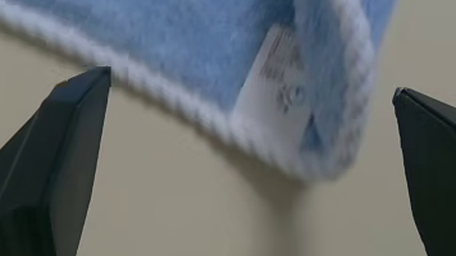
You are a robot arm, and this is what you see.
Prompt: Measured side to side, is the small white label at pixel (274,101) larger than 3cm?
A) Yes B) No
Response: B)

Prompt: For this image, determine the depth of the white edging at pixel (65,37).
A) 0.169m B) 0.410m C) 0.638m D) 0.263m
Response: A)

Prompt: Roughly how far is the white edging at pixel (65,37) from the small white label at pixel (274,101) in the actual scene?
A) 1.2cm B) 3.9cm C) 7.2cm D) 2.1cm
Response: C)

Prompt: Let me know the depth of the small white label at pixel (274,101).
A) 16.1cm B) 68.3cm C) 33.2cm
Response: A)

